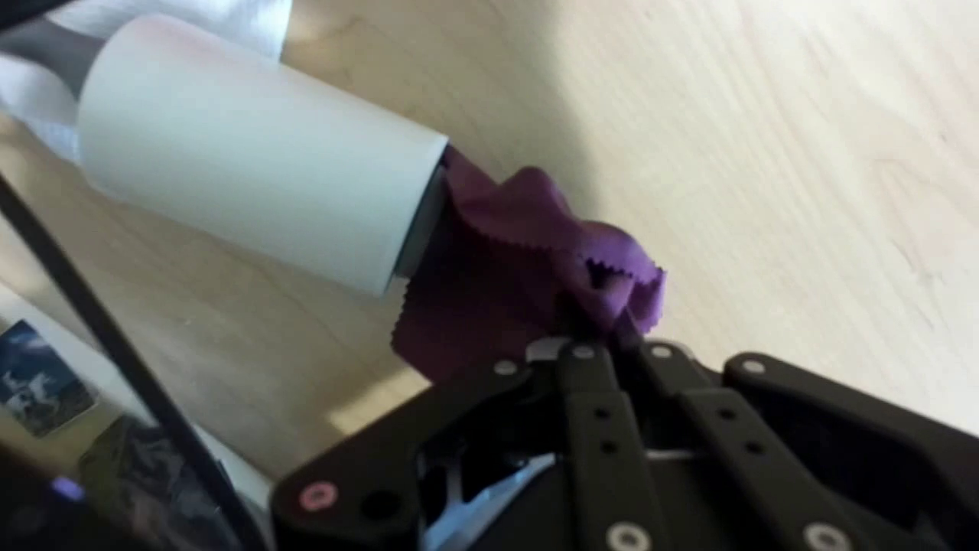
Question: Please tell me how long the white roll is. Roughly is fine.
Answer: 107 mm

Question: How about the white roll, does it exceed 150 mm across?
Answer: no

